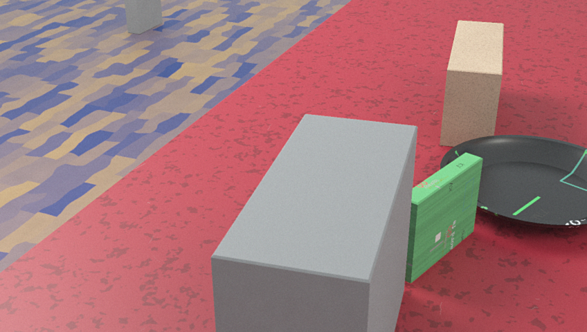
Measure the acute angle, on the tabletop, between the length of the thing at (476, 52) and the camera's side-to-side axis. 75°
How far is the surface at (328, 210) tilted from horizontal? 0°
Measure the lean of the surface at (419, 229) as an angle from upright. 0°
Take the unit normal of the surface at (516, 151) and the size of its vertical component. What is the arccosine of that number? 31°
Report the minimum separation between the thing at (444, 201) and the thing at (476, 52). 118 mm
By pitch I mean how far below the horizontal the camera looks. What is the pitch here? 28°
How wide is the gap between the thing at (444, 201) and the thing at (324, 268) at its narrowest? 8 mm
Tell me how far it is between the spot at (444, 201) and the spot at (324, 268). 181 mm
